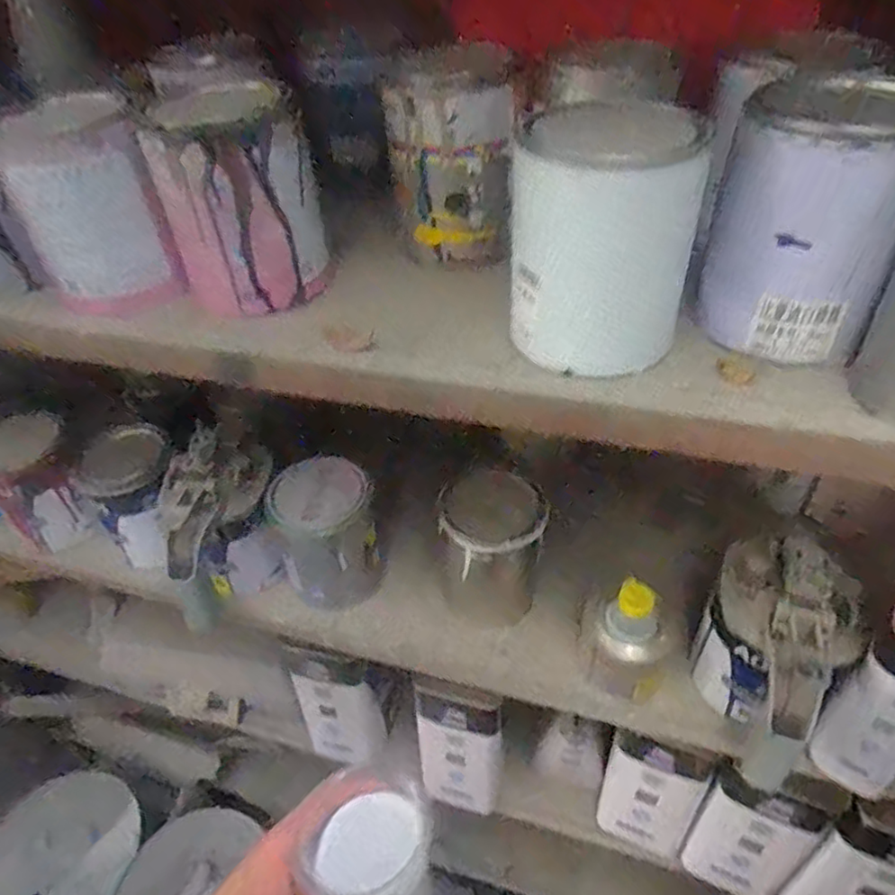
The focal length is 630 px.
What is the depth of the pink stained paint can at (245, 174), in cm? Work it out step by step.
Endpoints: (190, 39), (280, 311)
Actual size ~ 20.4 cm
Size in the image = sqrt((280 - 190)**2 + (311 - 39)**2) = 287 px
Distance from the camera = focal length * actual size / size in the image = 630 * 20.4 / 287 = 44.8 cm
